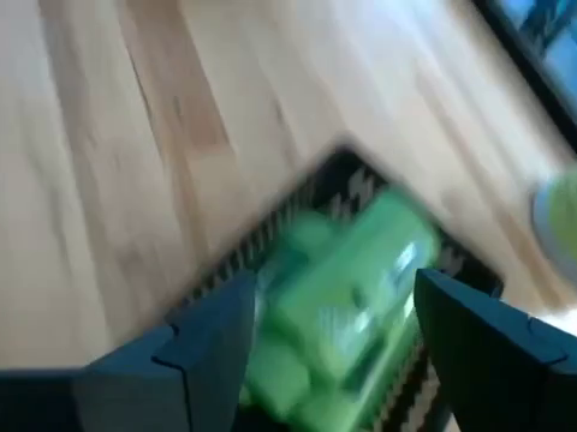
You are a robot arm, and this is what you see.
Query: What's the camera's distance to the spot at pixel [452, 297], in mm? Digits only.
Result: 83
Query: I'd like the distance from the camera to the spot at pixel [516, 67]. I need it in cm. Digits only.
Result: 38.7
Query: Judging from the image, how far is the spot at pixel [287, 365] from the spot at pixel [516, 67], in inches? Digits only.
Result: 15.9
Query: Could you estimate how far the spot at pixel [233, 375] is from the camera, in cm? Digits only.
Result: 8.5
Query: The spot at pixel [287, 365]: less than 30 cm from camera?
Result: Yes.
